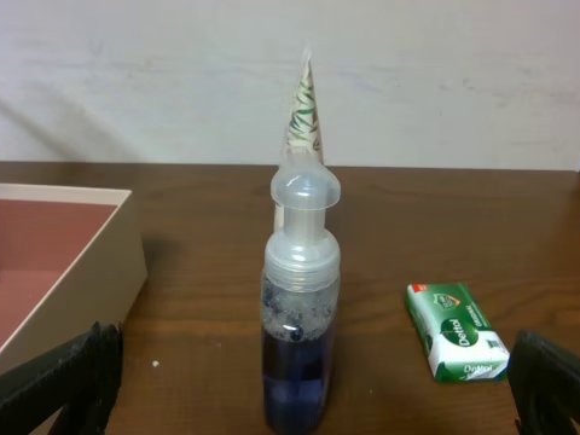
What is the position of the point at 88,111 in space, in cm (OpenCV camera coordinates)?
(-28.0, -14.8, 56.2)

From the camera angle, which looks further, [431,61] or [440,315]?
[431,61]

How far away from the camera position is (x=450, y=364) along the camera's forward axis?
27.1cm

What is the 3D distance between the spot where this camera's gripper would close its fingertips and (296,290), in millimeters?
95

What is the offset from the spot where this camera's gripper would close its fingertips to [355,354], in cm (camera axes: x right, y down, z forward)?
(4.6, 7.3, 21.0)

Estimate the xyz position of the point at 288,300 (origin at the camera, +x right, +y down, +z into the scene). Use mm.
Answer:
(0, 41, 193)

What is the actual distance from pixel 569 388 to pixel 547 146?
0.686 m

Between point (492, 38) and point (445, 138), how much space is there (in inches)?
6.04

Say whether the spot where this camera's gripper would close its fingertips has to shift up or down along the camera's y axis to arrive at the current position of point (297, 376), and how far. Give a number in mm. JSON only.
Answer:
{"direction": "down", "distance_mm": 53}

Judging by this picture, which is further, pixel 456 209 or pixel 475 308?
pixel 456 209

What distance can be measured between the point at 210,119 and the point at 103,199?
0.895ft

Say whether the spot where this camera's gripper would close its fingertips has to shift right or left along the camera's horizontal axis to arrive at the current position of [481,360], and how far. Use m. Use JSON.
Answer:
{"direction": "right", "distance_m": 0.131}

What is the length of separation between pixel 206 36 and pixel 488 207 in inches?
17.46

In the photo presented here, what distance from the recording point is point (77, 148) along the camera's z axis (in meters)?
0.591

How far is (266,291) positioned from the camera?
7.89 inches

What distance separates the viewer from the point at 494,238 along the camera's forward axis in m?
0.455

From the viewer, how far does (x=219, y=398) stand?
272mm

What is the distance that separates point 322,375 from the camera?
22.7cm

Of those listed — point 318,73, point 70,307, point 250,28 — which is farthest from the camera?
point 318,73

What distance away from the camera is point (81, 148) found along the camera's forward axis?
1.939 feet

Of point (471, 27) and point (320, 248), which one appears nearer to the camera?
point (320, 248)

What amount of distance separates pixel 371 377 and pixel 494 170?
49.3 cm

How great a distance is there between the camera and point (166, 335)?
0.319 meters

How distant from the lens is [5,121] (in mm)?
564

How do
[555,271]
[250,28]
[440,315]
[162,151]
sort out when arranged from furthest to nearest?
[162,151] → [250,28] → [555,271] → [440,315]

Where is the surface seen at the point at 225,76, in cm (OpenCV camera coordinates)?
(-8.8, -19.4, 54.4)
